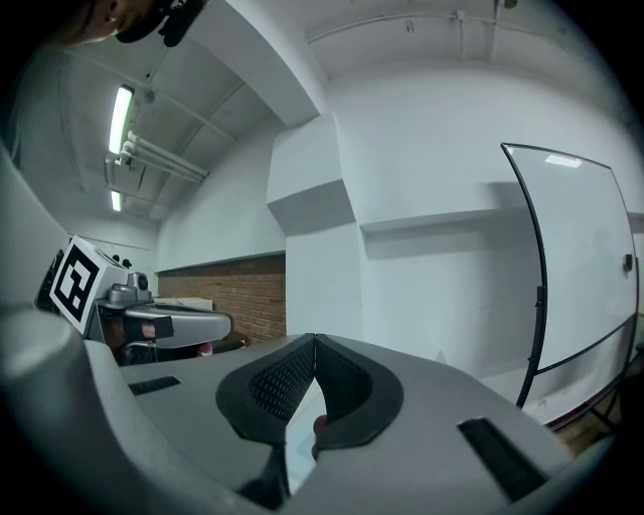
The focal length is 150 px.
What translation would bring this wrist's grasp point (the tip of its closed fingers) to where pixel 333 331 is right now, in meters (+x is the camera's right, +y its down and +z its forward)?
(0.074, 0.274, 0.538)

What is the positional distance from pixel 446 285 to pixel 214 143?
2931 millimetres

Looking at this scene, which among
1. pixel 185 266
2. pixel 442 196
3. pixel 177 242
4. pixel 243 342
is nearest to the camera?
pixel 442 196

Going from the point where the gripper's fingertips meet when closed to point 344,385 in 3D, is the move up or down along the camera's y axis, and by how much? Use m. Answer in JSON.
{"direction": "down", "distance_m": 0.017}

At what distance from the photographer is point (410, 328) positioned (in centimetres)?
65.4

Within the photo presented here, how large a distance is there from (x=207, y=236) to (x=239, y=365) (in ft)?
6.002

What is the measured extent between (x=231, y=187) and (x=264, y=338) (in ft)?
4.768

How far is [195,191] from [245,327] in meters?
2.282

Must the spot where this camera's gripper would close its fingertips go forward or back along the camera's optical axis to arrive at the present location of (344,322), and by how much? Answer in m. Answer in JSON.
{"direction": "forward", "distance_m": 0.521}

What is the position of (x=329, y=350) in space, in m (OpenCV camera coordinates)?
(0.007, 0.056, 0.085)

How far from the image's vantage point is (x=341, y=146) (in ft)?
2.015

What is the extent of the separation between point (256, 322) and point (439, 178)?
1503 mm

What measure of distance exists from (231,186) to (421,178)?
1606mm

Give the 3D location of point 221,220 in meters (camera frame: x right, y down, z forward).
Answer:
(-0.951, -0.374, 1.326)

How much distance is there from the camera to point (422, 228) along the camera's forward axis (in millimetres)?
689

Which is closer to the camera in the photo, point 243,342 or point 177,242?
point 243,342

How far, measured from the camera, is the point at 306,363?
3.51 inches

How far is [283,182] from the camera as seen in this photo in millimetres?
698

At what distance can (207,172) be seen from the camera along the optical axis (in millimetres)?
1808

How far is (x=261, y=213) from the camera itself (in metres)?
1.054

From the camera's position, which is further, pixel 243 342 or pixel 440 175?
pixel 243 342

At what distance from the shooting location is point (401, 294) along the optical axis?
2.291 feet

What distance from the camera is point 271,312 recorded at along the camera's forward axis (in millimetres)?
1075

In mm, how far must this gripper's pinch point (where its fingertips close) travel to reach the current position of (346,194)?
595

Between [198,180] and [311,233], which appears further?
[198,180]

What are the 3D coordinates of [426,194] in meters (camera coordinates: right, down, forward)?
(0.475, -0.284, 0.562)

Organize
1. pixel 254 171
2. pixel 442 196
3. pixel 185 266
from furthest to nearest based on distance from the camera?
pixel 185 266 > pixel 254 171 > pixel 442 196
